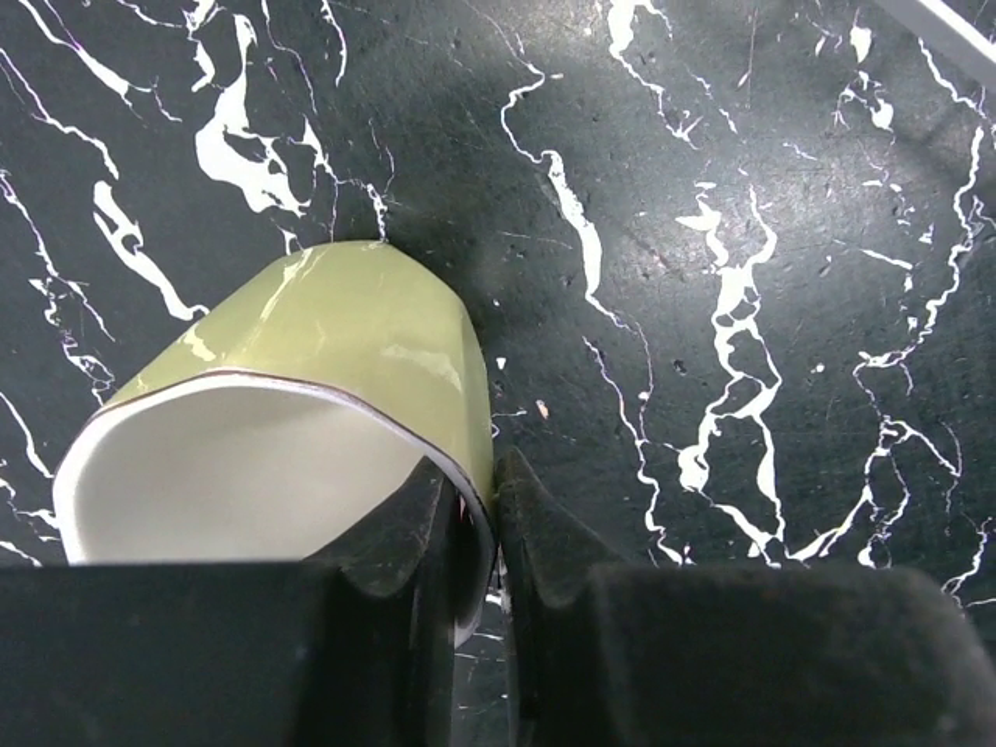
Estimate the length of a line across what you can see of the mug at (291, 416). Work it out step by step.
Physical span ≈ 7.2 cm
Opposite edges: (129, 383), (492, 457)
Span in the image = √((492 − 129)² + (457 − 383)²) = 370 px
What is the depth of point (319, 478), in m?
0.169
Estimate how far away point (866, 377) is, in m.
0.213
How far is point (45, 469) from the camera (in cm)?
25.6
